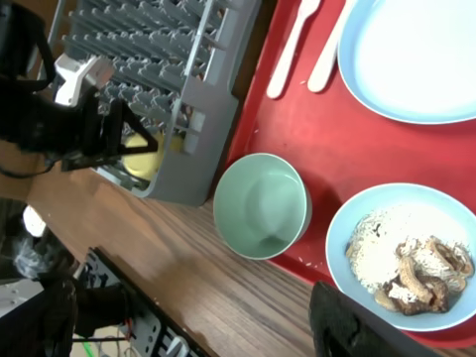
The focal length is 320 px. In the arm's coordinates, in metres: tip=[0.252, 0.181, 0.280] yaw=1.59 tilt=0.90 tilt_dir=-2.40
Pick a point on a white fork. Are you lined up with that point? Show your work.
White fork: pixel (293, 39)
Where the gripper would land if lowered vertically: (378, 260)
Error right in the image ~ -0.069 m
Error up in the image ~ 0.266 m
Image right, in the arm's axes = (cos(yaw), sin(yaw)) = (cos(1.59), sin(1.59)) = (-0.019, 1.000)
Image up, in the arm's axes = (-sin(yaw), cos(yaw)) = (-1.000, -0.019)
Move = error right * image right + error up * image up = -0.069 * (-0.019, 1.000) + 0.266 * (-1.000, -0.019) = (-0.265, -0.074) m
Goal = tip + move = (0.252, 0.181) + (-0.265, -0.074) = (-0.013, 0.107) m
Length of the move = sqrt((-0.265)**2 + (-0.074)**2) = 0.275 m
Lined up (within 0.02 m)? 0.275 >= 0.02, so no
